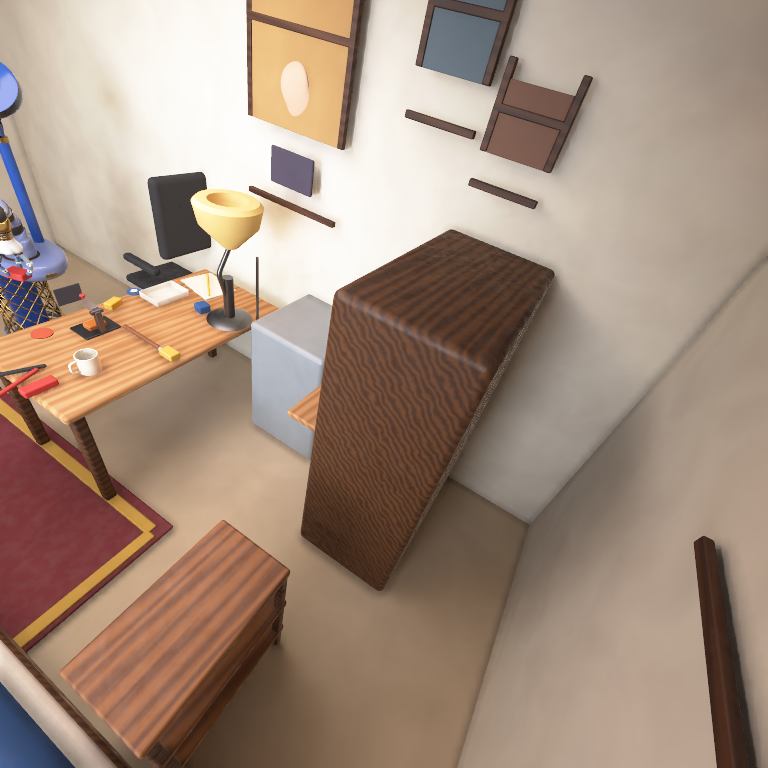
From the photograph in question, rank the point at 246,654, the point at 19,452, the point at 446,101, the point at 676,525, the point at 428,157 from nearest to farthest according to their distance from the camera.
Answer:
the point at 676,525, the point at 246,654, the point at 446,101, the point at 428,157, the point at 19,452

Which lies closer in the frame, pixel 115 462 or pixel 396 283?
pixel 396 283

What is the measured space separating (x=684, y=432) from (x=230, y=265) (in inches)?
108.34

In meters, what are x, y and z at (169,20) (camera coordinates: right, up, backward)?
(-1.141, 1.934, -2.067)

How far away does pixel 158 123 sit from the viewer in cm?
245.5

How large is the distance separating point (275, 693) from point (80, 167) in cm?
387.5

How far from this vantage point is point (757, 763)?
56.7cm

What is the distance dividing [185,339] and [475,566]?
208.7 centimetres

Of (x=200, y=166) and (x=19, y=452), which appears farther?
(x=200, y=166)

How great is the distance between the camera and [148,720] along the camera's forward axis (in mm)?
986

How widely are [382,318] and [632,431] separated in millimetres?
1291

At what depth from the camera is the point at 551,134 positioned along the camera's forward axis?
143.4 cm

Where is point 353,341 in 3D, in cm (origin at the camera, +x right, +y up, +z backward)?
(-9.8, 13.7, -124.9)

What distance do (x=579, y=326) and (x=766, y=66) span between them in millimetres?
963

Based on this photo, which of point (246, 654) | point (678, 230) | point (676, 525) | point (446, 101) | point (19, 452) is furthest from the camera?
point (19, 452)

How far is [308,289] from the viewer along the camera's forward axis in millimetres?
2513

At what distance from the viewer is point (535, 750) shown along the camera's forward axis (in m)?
1.125

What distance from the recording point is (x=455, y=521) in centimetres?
246.2

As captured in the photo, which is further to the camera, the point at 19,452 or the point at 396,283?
the point at 19,452

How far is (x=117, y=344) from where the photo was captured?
1.987 metres

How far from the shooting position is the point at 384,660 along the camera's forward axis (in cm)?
182.4

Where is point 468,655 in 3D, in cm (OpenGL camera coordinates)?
(41.6, -133.7, -191.3)

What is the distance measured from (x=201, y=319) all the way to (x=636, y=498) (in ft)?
7.541
